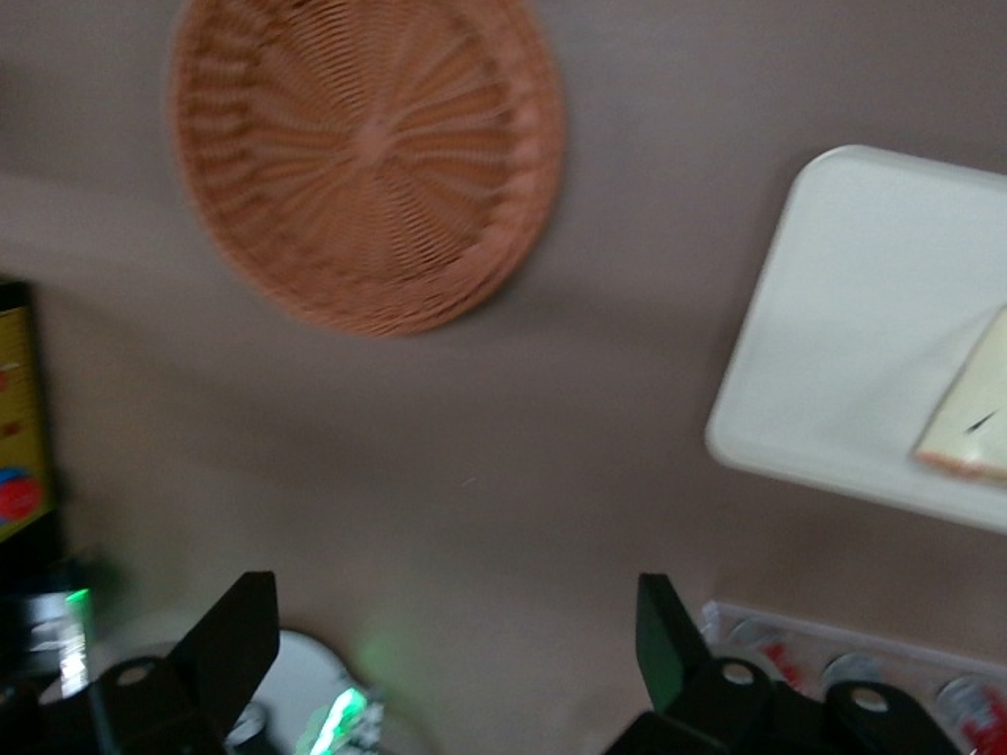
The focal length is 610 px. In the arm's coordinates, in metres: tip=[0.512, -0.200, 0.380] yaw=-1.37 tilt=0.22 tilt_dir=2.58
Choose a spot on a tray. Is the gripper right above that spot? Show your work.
Tray: at (850, 315)
Going straight down, the gripper lands at: (558, 306)
Offset right in the picture ~ 0.231 m
Offset up in the picture ~ -0.001 m
Picture right, in the arm's axes = (cos(yaw), sin(yaw)) = (cos(-1.37), sin(-1.37)) = (0.199, -0.980)
Picture up, in the arm's axes = (-sin(yaw), cos(yaw)) = (0.980, 0.199)
Move = offset right * picture right + offset up * picture up = 0.231 * (0.199, -0.980) + (-0.001) * (0.980, 0.199) = (0.045, -0.227) m
Target = tip + move = (0.512, -0.200) + (0.045, -0.227) = (0.557, -0.427) m
Distance to move = sqrt(0.045**2 + (-0.227)**2) = 0.231 m
Lined up (within 0.02 m)? 0.231 >= 0.02, so no
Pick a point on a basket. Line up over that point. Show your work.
Basket: at (370, 156)
Going straight down, the gripper lands at: (558, 306)
Offset right in the picture ~ -0.151 m
Offset up in the picture ~ 0.121 m
Picture right, in the arm's axes = (cos(yaw), sin(yaw)) = (cos(-1.37), sin(-1.37)) = (0.199, -0.980)
Picture up, in the arm's axes = (-sin(yaw), cos(yaw)) = (0.980, 0.199)
Move = offset right * picture right + offset up * picture up = -0.151 * (0.199, -0.980) + 0.121 * (0.980, 0.199) = (0.089, 0.172) m
Target = tip + move = (0.512, -0.200) + (0.089, 0.172) = (0.601, -0.028) m
Distance to move = sqrt(0.089**2 + 0.172**2) = 0.194 m
Lined up before the move (within 0.02 m)? 0.194 >= 0.02, so no
